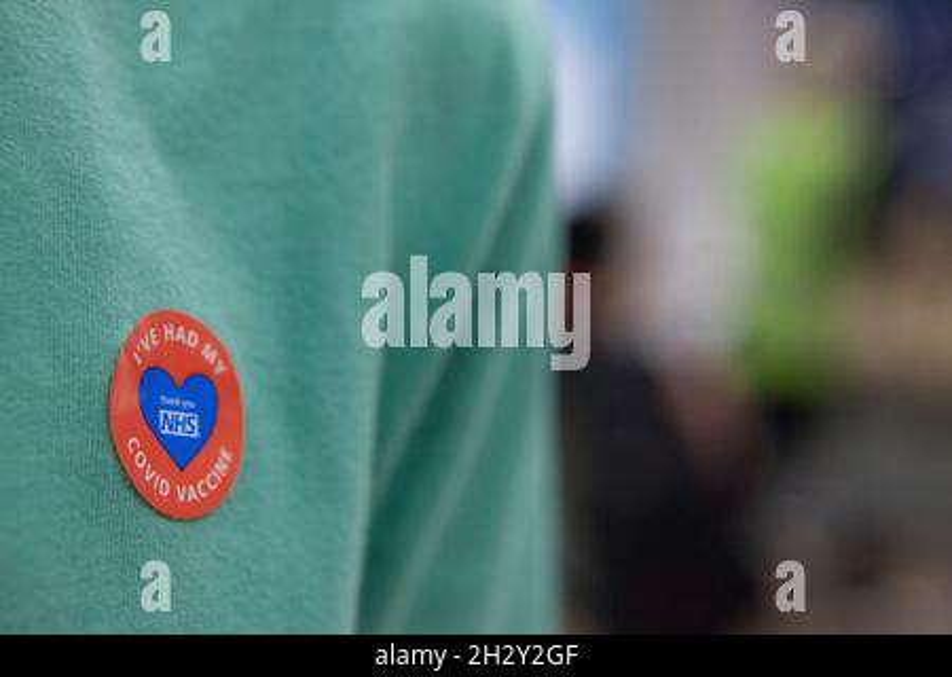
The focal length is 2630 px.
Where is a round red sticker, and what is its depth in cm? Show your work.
Location: (176, 415)
Endpoints: (163, 312), (189, 517)
Apparent size = √((189 - 163)² + (517 - 312)²) = 207 px
True size ≈ 3.8 cm
Distance from the camera = focal length × true size / apparent size = 2630 × 3.8 / 207 = 48.3 cm
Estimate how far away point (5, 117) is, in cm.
45.9
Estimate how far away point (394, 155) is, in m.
0.560
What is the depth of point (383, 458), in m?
0.570
